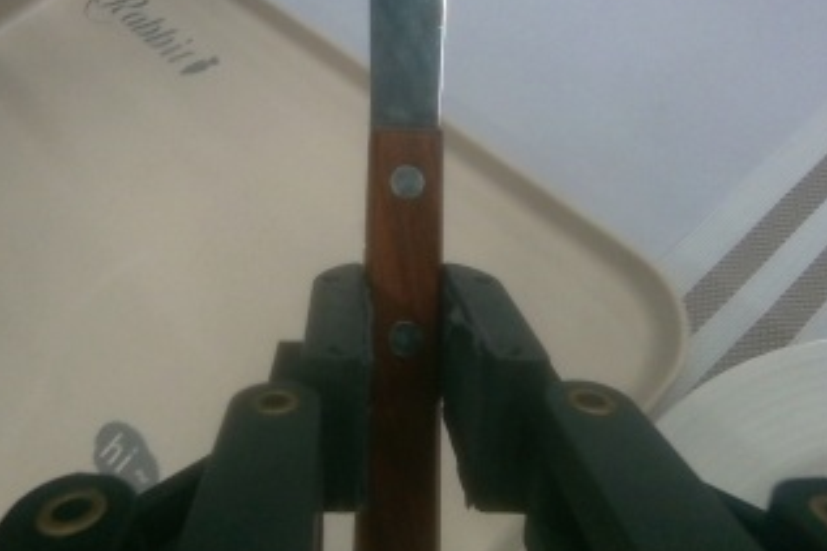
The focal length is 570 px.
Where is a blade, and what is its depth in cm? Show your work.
Position in the image: (395, 6)
Endpoints: (371, 43), (442, 43)
Size in pixels = 442 - 371 = 71 px
Actual size ~ 1.1 cm
Distance = focal length * actual size / size in pixels = 570 * 1.1 / 71 = 8.8 cm
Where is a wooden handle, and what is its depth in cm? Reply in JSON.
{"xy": [400, 515], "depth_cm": 8.6}
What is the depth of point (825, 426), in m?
0.160
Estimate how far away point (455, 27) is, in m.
0.284
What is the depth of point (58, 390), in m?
0.217
